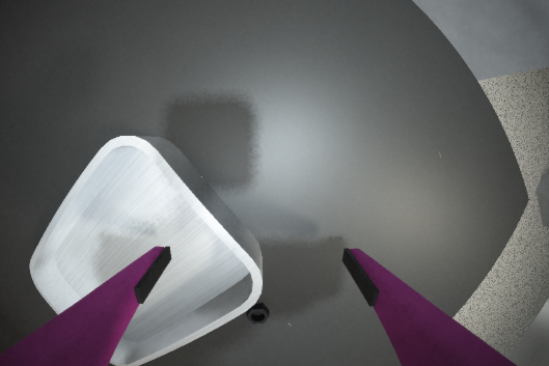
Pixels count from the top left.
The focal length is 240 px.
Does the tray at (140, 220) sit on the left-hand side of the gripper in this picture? Yes.
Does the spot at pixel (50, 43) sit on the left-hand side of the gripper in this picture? Yes.
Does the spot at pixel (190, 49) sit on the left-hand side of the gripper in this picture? Yes.
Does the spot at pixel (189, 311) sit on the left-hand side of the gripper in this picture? Yes.
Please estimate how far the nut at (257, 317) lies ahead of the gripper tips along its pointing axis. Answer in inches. 0.6 in.
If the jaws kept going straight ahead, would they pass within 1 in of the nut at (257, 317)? No.
